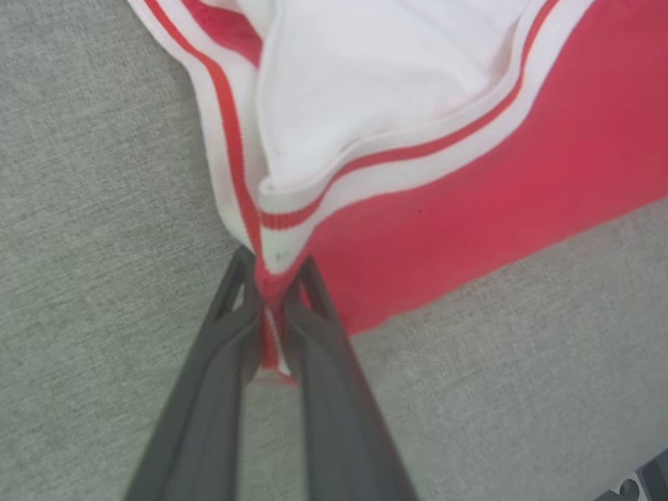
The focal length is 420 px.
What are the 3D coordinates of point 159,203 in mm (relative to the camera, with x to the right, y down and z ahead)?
(-59, -16, 134)

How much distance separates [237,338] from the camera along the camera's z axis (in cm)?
7.6

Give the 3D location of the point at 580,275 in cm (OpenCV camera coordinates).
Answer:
(10.1, 1.0, 18.3)

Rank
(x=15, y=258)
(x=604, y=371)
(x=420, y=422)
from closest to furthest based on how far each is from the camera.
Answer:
(x=15, y=258), (x=420, y=422), (x=604, y=371)

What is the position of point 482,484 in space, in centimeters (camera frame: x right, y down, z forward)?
(5.9, 9.4, 17.9)

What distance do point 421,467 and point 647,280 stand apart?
0.418 ft

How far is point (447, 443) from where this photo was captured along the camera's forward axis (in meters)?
0.172

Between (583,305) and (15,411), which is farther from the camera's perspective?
(583,305)

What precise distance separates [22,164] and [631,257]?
0.240 m

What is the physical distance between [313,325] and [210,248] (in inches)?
2.82

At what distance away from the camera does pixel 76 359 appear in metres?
0.129

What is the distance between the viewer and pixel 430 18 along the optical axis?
138 millimetres

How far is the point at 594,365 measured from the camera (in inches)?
7.44

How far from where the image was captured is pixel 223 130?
0.131 metres

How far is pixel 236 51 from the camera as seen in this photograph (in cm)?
13.1

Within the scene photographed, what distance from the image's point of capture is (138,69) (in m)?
0.132

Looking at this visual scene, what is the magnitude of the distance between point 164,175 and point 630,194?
0.184 meters

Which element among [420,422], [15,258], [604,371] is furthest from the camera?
[604,371]

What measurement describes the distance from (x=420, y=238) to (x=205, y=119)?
0.086 metres

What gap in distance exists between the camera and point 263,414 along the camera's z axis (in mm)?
147

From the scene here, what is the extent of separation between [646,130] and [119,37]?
0.206 metres
